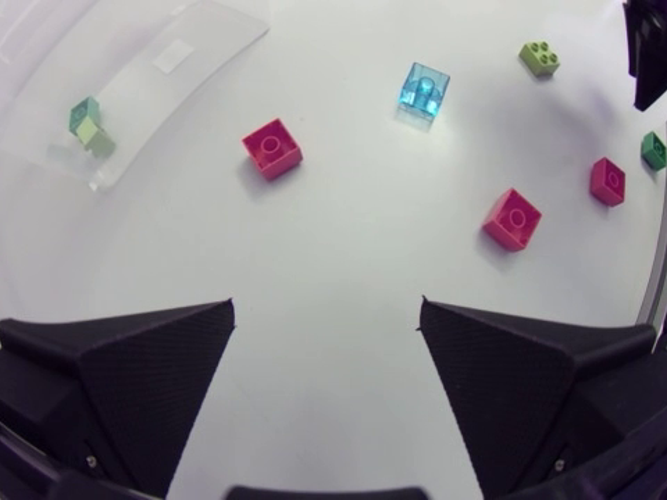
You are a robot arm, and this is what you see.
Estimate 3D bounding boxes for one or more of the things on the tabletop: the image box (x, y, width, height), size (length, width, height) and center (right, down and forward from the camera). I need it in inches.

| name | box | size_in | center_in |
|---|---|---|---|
| red toy block | [482, 189, 60, 62] | [1.4, 1.4, 0.9] | [5.0, -0.7, 7.9] |
| translucent blue toy block | [399, 62, 51, 57] | [1.4, 1.2, 0.9] | [2.9, -4.9, 8.6] |
| red toy block | [242, 119, 61, 62] | [1.4, 1.3, 0.9] | [-1.7, -2.8, 8.5] |

